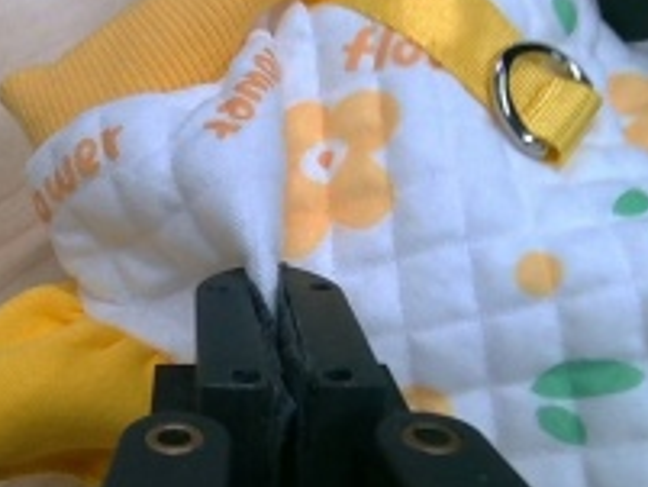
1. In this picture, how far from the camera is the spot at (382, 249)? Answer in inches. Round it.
About 4 in
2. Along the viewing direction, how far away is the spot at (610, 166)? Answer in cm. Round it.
About 12 cm
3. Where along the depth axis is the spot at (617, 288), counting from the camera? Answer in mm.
About 107 mm
